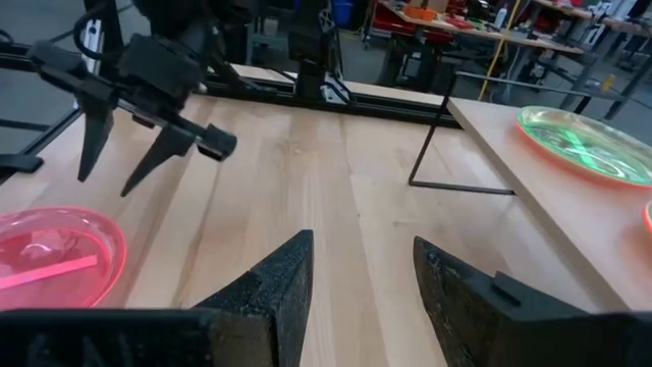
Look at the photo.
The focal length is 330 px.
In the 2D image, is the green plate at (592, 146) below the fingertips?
no
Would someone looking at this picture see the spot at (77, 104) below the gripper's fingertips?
no
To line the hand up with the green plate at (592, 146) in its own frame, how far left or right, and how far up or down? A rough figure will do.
279 mm right and 30 mm down
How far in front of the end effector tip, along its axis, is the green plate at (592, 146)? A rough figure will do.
250 mm
